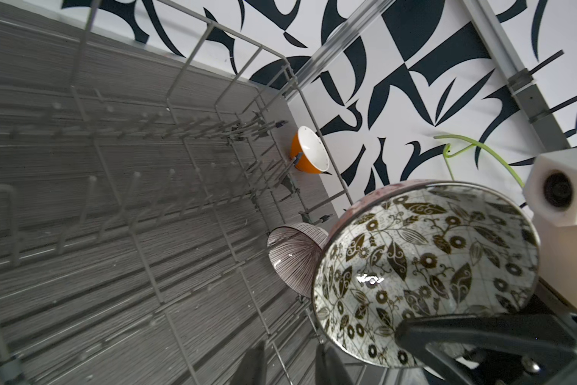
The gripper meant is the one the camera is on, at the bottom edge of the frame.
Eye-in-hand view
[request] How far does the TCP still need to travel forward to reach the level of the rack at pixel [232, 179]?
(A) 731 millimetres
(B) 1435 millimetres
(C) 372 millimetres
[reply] (C)
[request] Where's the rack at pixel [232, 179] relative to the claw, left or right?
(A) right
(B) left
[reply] (B)
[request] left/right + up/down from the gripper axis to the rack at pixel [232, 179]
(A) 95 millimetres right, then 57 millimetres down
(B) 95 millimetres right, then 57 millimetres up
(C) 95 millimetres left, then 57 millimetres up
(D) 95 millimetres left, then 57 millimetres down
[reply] (D)
